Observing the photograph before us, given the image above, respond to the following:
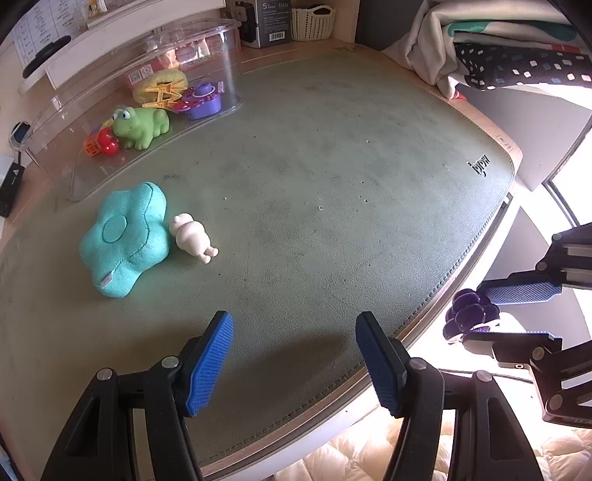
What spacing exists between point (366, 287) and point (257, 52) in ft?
1.395

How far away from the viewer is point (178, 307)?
129 millimetres

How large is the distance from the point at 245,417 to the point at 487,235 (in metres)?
0.221

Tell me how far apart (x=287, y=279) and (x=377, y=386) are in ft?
0.258

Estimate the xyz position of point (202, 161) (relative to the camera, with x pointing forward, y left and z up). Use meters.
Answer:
(0.185, 0.078, 0.068)

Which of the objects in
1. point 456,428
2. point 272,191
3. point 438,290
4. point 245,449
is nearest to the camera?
point 456,428

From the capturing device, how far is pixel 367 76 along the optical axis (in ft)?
0.905

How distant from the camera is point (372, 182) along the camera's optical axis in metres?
0.175

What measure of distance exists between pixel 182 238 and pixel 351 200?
115mm

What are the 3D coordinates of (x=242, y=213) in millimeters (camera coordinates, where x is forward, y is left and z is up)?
(160, 37, 18)

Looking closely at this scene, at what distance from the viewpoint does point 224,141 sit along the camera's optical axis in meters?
0.196

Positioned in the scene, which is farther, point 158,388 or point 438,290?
point 438,290

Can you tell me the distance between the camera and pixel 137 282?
135 millimetres

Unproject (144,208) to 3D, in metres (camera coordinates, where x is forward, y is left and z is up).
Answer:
(0.133, 0.098, 0.022)

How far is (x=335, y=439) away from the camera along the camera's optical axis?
5.92 inches

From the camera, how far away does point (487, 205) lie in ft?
0.561

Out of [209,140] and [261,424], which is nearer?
[261,424]

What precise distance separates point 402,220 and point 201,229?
135 millimetres

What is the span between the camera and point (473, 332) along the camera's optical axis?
9.6 cm

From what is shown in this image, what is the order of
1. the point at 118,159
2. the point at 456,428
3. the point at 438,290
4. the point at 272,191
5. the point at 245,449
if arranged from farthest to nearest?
the point at 118,159, the point at 272,191, the point at 438,290, the point at 245,449, the point at 456,428

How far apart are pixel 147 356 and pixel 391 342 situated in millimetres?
136

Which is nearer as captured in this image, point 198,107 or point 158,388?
point 158,388

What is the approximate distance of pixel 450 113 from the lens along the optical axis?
244 millimetres
